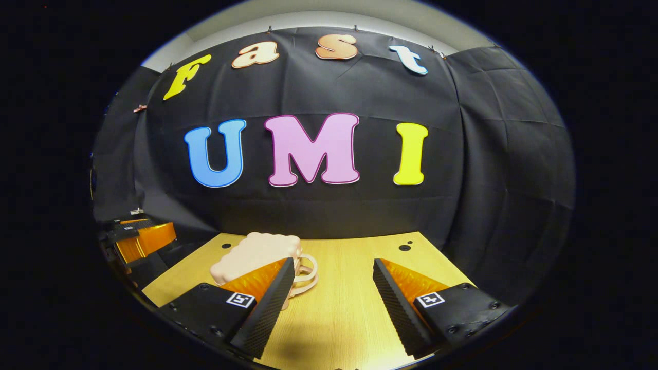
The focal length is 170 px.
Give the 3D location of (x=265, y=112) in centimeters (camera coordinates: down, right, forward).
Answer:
(-34.3, -24.8, 54.2)

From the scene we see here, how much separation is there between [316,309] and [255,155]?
63.9 cm

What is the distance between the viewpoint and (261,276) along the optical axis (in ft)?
0.34

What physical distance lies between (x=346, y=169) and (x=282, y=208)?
1.096ft

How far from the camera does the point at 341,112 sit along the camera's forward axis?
0.57m

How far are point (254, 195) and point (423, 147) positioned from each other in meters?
0.79

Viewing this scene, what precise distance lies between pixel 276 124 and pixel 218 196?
0.45 meters

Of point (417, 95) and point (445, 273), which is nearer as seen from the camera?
point (445, 273)

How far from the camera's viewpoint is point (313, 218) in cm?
72.8

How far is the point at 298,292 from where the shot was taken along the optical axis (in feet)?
1.28

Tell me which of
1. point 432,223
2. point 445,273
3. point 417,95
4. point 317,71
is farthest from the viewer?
point 432,223

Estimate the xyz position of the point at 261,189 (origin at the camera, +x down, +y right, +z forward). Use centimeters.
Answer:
(-0.1, -27.8, 64.1)

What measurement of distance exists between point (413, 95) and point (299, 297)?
1.01 metres

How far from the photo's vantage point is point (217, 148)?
0.55m

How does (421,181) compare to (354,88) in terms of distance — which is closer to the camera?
(354,88)

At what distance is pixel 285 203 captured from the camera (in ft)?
2.23

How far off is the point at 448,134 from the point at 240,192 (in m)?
1.04

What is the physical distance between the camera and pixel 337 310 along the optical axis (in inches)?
13.68

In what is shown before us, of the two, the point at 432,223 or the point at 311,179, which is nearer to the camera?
the point at 311,179

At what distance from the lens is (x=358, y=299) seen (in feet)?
1.28

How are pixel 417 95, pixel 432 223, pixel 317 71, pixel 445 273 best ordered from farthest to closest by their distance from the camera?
pixel 432 223
pixel 417 95
pixel 317 71
pixel 445 273

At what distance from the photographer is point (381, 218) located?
0.74m

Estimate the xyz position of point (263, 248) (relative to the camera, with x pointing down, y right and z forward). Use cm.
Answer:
(20.8, -20.4, 45.5)
